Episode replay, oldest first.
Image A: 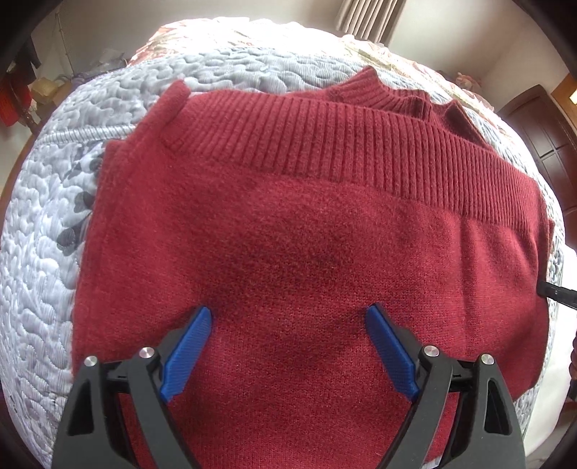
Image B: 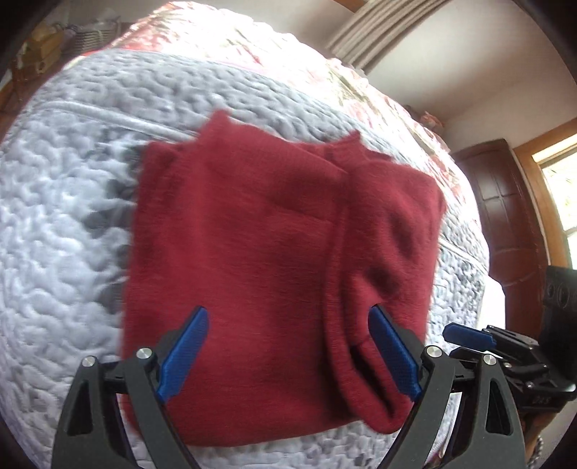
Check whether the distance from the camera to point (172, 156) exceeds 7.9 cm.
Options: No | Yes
Yes
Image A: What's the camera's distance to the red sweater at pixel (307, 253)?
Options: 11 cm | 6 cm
11 cm
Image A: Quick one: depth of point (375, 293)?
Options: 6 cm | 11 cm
11 cm
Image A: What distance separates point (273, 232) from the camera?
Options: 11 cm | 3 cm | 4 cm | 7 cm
11 cm
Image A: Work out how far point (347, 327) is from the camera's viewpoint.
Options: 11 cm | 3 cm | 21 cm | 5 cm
11 cm
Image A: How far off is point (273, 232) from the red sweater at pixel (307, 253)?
2 cm
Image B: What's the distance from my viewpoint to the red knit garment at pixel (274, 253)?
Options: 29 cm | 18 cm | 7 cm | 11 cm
18 cm
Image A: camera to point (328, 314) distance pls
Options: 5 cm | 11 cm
11 cm
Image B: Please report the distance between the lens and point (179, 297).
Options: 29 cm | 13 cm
13 cm
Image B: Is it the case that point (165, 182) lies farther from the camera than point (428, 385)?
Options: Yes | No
Yes
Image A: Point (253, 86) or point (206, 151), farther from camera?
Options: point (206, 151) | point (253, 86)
point (253, 86)
